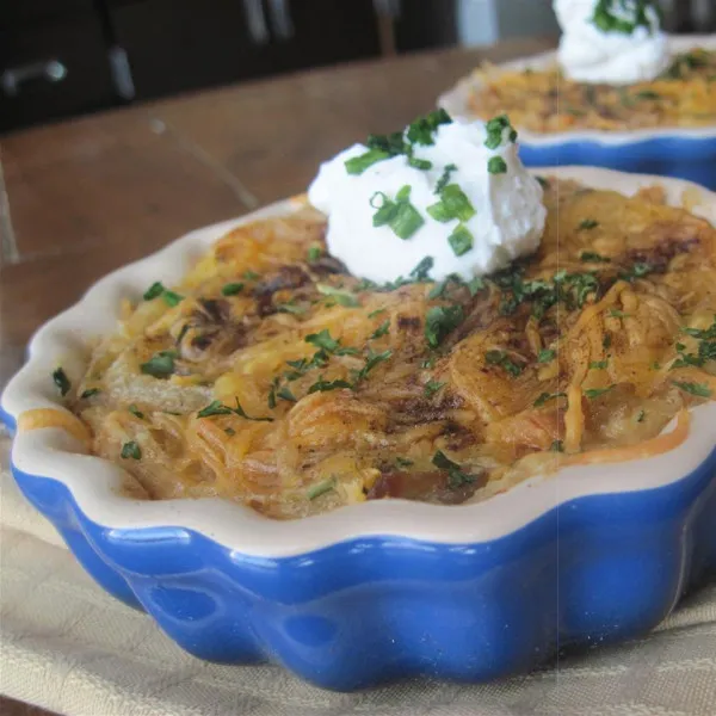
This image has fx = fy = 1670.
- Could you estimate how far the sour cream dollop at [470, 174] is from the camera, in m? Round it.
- Depth: 0.29 metres.
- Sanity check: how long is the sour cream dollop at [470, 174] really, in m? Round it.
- around 0.04 metres
